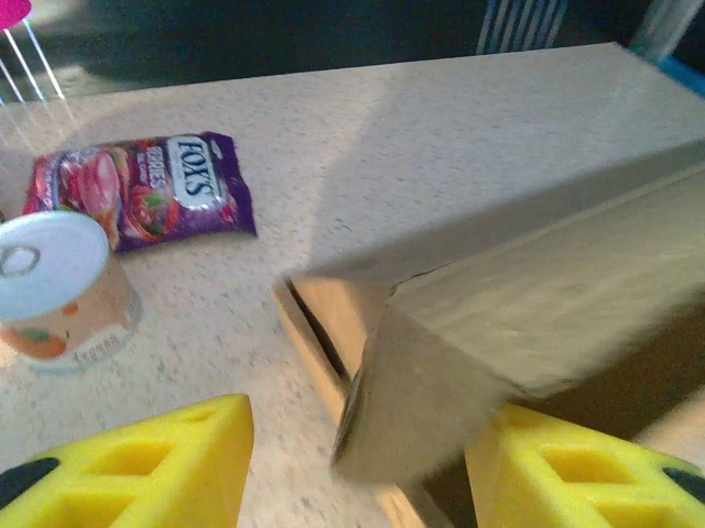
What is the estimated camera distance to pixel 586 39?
60.5 cm

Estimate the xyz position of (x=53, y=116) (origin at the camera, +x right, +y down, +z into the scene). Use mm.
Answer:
(-301, -148, 426)

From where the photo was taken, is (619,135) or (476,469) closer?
(476,469)

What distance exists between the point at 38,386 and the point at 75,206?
141 mm

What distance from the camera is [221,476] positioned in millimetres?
75

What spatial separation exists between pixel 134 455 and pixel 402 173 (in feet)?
1.161

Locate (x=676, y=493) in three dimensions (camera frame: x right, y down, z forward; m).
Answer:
(0.043, 0.031, 0.056)

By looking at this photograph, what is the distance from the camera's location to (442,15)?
1.688 feet

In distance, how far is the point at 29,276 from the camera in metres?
0.226

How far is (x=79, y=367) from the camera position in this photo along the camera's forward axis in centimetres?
25.5

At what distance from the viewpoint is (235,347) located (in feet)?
0.894

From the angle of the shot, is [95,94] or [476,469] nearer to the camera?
[476,469]

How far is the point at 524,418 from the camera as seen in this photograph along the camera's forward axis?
0.078 metres

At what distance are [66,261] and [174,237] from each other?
8.4cm

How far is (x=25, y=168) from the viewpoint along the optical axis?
372mm

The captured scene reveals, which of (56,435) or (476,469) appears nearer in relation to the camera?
(476,469)

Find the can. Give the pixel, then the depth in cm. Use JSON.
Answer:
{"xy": [50, 281], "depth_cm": 22.4}

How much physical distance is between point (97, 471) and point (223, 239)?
27.9 cm
